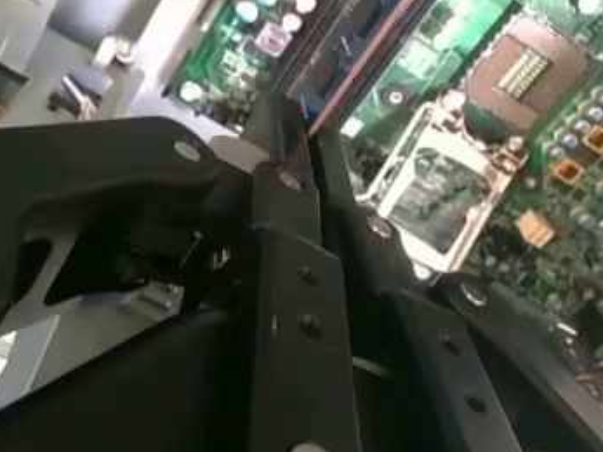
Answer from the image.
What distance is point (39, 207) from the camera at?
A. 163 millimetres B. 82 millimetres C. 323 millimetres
B
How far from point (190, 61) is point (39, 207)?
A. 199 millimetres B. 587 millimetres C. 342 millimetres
A
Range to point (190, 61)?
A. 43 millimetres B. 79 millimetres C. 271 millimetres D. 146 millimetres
C
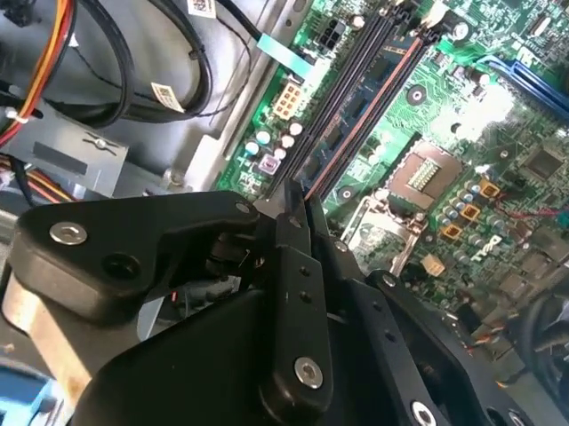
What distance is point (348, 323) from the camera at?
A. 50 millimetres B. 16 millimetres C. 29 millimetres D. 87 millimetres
D
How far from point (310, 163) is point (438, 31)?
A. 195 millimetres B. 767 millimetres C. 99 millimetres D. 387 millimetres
C
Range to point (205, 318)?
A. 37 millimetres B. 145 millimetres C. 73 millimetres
C
